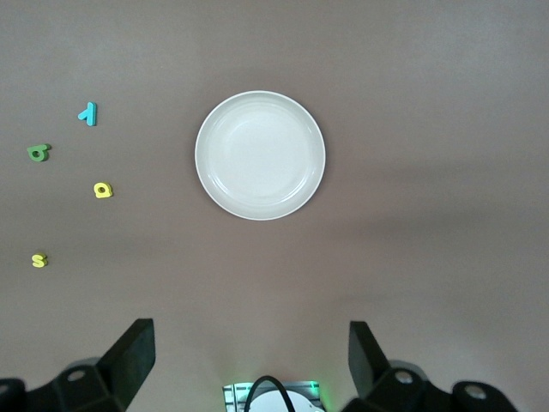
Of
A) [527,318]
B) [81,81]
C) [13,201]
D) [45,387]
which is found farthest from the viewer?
[527,318]

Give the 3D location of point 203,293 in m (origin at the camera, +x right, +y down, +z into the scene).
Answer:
(-0.134, 0.157, 0.609)

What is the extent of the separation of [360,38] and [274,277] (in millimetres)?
410

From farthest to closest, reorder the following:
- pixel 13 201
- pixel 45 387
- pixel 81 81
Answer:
pixel 13 201 > pixel 81 81 > pixel 45 387

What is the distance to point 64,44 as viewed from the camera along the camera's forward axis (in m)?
0.476

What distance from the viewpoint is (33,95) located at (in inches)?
19.61

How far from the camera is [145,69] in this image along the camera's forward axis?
0.487m

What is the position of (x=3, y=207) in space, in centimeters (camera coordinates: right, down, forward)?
(-45.9, 0.0, 55.4)

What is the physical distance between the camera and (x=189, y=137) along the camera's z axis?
520 millimetres

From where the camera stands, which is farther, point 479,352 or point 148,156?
point 479,352

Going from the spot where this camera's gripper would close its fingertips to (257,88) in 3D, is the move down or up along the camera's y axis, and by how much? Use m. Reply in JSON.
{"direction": "up", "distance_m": 0.237}

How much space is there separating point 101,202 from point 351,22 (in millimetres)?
481

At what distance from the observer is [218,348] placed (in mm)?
648

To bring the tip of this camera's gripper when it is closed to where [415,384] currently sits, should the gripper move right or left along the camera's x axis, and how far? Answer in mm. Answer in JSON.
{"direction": "right", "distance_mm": 53}

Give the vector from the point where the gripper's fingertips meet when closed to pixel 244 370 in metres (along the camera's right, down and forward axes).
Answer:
(-0.053, 0.269, 0.503)

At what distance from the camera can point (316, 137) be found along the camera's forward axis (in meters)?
0.503

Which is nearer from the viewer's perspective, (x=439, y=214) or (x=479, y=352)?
(x=439, y=214)

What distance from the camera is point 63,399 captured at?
9.5cm

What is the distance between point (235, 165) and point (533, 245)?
53.8 centimetres

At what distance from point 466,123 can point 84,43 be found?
0.585m

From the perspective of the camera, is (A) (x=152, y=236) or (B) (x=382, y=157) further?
(A) (x=152, y=236)

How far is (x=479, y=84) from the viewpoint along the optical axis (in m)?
0.496

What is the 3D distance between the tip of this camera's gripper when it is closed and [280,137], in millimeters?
390

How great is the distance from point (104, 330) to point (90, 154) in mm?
341

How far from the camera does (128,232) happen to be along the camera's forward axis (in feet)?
1.870

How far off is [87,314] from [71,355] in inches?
4.29

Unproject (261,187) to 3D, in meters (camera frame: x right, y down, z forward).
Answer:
(-0.025, -0.032, 0.542)
